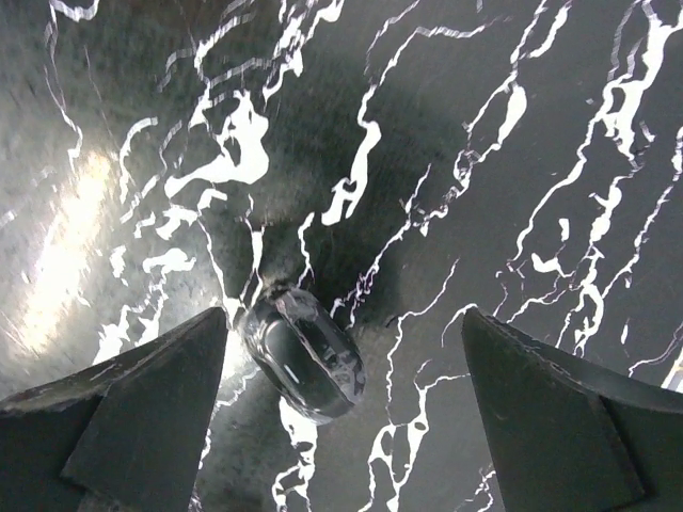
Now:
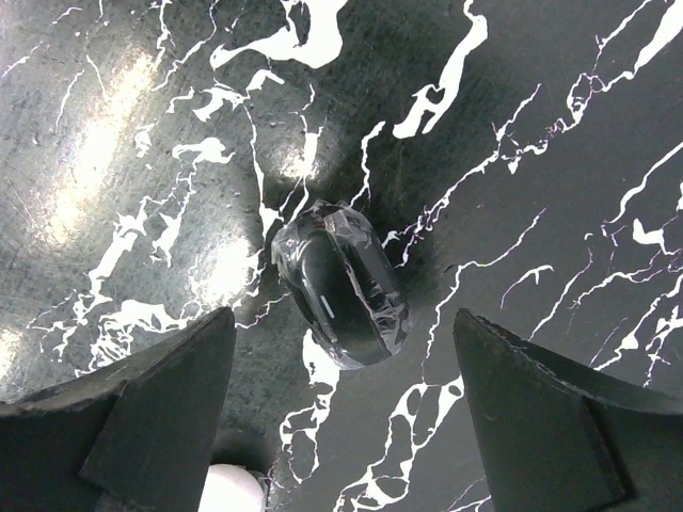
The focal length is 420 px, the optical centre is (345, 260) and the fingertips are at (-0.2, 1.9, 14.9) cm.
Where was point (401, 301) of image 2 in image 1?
[354, 357]
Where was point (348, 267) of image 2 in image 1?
[302, 338]
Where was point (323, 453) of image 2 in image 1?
[316, 508]
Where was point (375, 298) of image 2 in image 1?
[329, 359]
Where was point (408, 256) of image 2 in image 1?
[354, 317]
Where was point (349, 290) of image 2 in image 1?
[307, 356]
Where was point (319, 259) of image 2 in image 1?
[277, 335]
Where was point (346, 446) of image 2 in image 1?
[335, 497]
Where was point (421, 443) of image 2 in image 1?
[401, 480]
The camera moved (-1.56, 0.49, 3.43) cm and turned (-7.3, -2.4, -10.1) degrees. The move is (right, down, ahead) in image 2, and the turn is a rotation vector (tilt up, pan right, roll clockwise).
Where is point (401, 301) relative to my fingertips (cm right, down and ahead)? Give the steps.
Match in image 1: (354, 357)
Lens distortion: small
Without the rotation = (354, 357) rotated by (7.3, 2.4, 10.1) degrees = (359, 304)
Parallax in x = 359 - 401 = -42 px
Pixels from centre = 359 - 345 = 14 px
Depth = (focal length * move right - pixels from centre * move ahead) / parallax = (420 * (-1.56) - 14 * 3.43) / (-42) = (-655.2 - 48.02) / (-42) = -703.22 / (-42) = 16.7 cm
Right of the camera = (x - centre x) * depth / focal length = (401 - 345) * 16.7 / 420 = 2.2 cm
Down from the camera = (y - centre y) * depth / focal length = (301 - 260) * 16.7 / 420 = 1.6 cm
Offset = (right, down, depth) - fingertips = (2.2, 1.6, 16.7) - (-0.2, 1.9, 14.9) = (2.4, -0.3, 1.8) cm
If I closed now, would that point be between the fingertips? maybe
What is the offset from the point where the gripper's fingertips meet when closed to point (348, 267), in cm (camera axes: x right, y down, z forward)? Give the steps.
Match in image 1: (302, 338)
Lens distortion: small
Without the rotation = (302, 338) rotated by (7.3, 2.4, 10.1) degrees = (312, 277)
Parallax in x = 312 - 348 = -36 px
Pixels from centre = 312 - 345 = -33 px
Depth = (focal length * move right - pixels from centre * move ahead) / parallax = (420 * (-1.56) - (-33) * 3.43) / (-36) = (-655.2 - (-113.19)) / (-36) = -542.01 / (-36) = 15.1 cm
Right of the camera = (x - centre x) * depth / focal length = (348 - 345) * 15.1 / 420 = 0.1 cm
Down from the camera = (y - centre y) * depth / focal length = (267 - 260) * 15.1 / 420 = 0.3 cm
Offset = (right, down, depth) - fingertips = (0.1, 0.3, 15.1) - (-0.2, 1.9, 14.9) = (0.3, -1.6, 0.2) cm
If I closed now, would that point be between the fingertips? maybe
